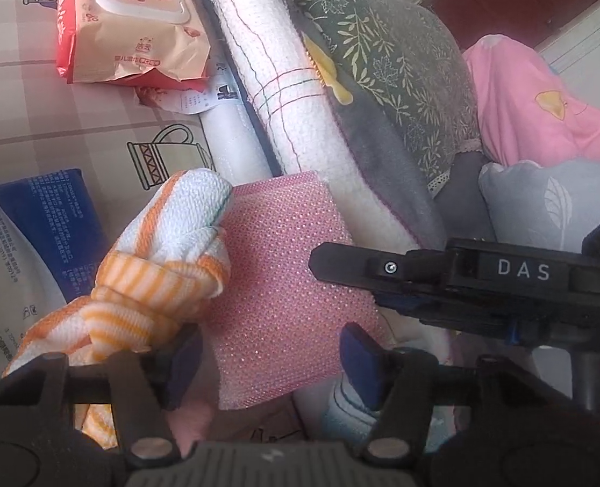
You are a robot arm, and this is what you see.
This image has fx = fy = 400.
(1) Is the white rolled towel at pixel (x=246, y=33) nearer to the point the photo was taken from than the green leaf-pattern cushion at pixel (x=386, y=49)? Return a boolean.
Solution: true
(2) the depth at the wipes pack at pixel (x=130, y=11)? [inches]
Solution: 9.1 inches
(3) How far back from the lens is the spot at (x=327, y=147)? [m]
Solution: 0.272 meters
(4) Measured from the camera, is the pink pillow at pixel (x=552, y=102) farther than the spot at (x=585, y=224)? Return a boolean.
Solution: true
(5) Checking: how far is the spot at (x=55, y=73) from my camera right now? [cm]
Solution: 23.7 centimeters
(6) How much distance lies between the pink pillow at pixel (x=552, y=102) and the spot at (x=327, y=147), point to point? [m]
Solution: 0.500 meters
